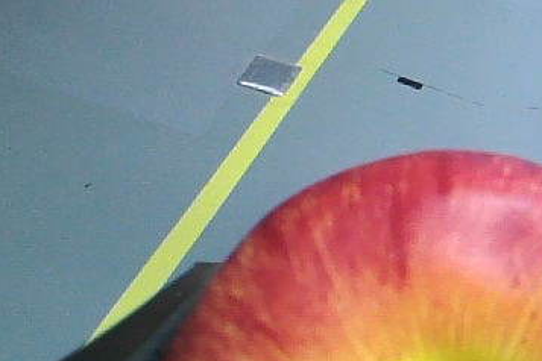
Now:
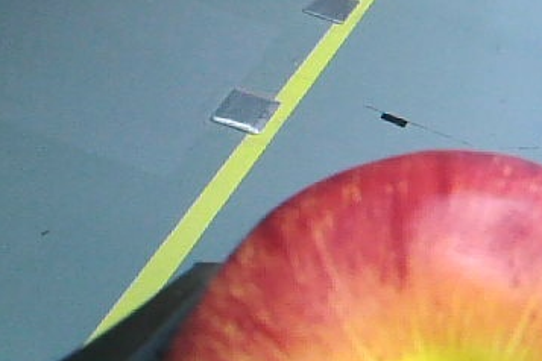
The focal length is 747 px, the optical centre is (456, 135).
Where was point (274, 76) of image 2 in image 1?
[294, 43]
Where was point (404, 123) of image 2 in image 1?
[420, 86]
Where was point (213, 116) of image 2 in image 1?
[239, 80]
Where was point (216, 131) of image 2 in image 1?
[243, 93]
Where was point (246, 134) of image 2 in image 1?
[271, 96]
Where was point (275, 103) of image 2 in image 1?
[297, 68]
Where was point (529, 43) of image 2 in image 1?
[534, 12]
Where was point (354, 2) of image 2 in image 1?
out of view
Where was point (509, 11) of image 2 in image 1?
out of view
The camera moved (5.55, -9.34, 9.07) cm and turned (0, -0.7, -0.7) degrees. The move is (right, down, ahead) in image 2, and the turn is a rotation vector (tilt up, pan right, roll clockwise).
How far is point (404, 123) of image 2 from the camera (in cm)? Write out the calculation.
Same point in image 1: (420, 86)
Lens distortion: small
With the camera's turn undone = (420, 86) rotated by (0, 0.7, 0.7) degrees = (430, 86)
Parallax in y = 86 - 123 = -37 px
Pixels from centre = 86 - 135 = -49 px
Depth = (focal length · move down - pixels from centre · move ahead) / parallax = (747 · (-9.34) - (-49) · 9.07) / (-37) = (-6976.98 - (-444.43)) / (-37) = -6532.55 / (-37) = 176.6 cm
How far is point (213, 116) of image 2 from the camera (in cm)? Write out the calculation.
Same point in image 1: (239, 80)
Lens distortion: small
With the camera's turn undone = (239, 80) rotated by (0, 0.7, 0.7) degrees = (250, 78)
Parallax in y = 78 - 116 = -38 px
Pixels from centre = 78 - 135 = -57 px
Depth = (focal length · move down - pixels from centre · move ahead) / parallax = (747 · (-9.34) - (-57) · 9.07) / (-38) = (-6976.98 - (-516.99)) / (-38) = -6459.99 / (-38) = 170.0 cm
